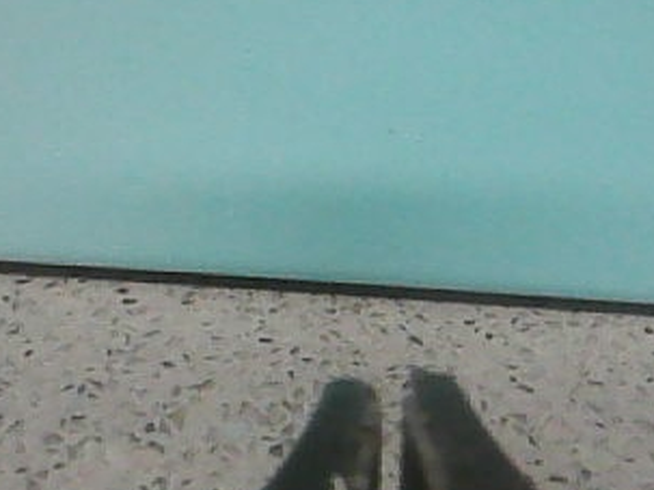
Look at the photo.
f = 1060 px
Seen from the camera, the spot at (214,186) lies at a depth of 0.185 m.
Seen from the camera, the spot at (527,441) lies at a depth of 0.180 m.
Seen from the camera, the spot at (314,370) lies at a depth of 0.190 m.
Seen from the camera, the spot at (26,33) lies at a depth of 0.164 m.
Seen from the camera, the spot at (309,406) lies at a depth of 0.183 m.
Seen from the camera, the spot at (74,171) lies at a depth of 0.183 m.
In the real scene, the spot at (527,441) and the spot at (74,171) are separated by 0.089 m, point to point.
